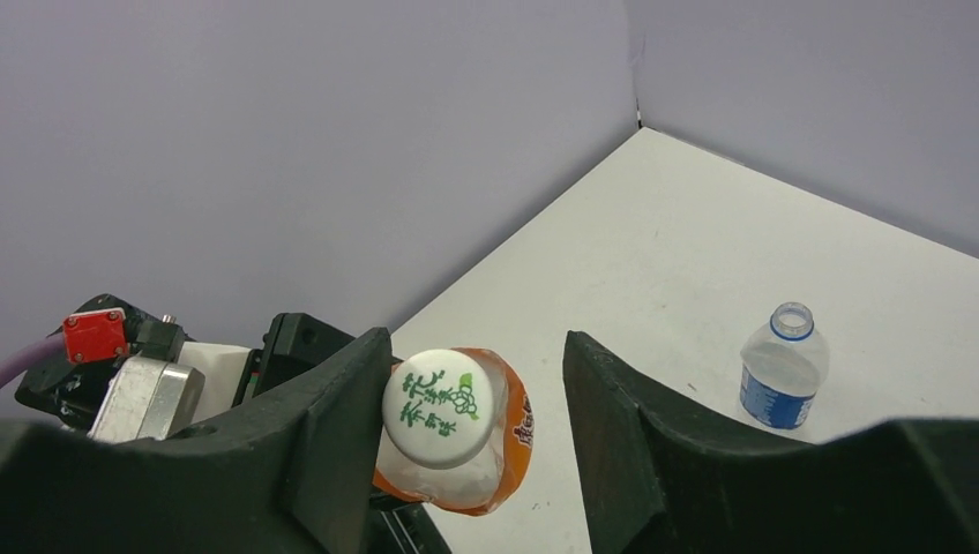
- With x forward, y left, z up as the camera axes, give the position of the short blue-labelled bottle relative to the gripper's fingertips in inches.
= (10.2, -9.8, -1.6)
- Suppose the fingertips of the gripper sit at the origin. Along the camera axes, x forward, y left, z up, where is the blue label, in inches?
= (12.4, -11.0, -4.2)
